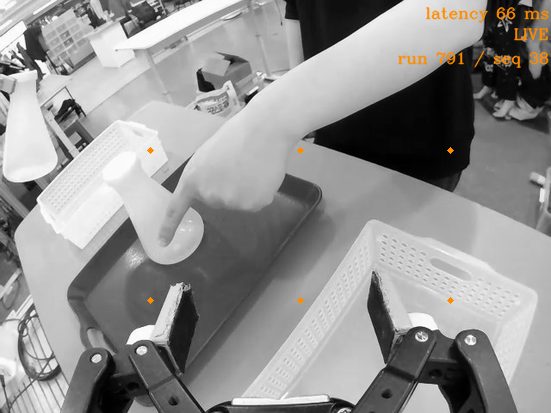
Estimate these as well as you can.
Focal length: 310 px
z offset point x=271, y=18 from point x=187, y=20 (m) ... 2.23
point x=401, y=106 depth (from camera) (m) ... 0.47
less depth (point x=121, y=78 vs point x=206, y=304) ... point x=206, y=304
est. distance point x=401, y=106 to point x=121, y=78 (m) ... 4.73
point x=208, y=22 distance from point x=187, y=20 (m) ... 0.15
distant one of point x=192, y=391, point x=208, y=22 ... point x=208, y=22
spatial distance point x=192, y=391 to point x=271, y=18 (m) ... 4.63
